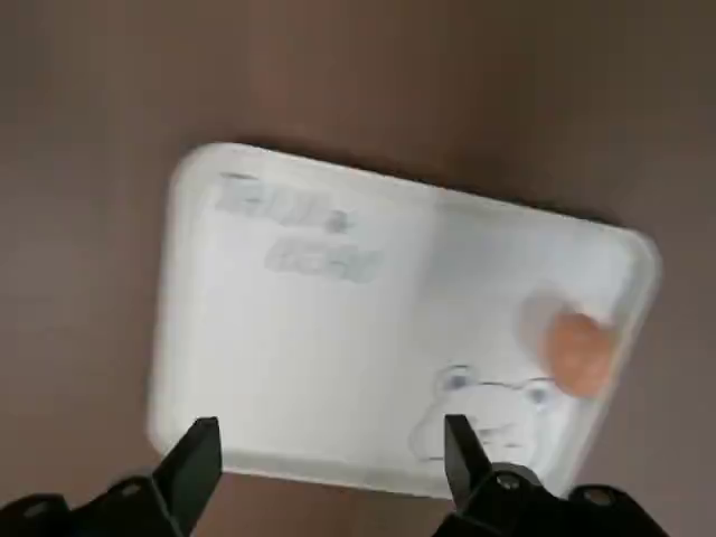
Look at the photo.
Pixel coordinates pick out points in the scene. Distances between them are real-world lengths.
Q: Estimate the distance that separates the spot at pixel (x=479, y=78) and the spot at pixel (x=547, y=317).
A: 6.5 inches
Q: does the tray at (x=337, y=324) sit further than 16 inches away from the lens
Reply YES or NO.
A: NO
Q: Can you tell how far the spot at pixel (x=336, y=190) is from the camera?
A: 10.4 inches
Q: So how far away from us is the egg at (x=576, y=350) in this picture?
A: 10.9 inches
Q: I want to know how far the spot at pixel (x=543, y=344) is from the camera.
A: 12.0 inches
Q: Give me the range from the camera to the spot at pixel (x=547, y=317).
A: 11.8 inches
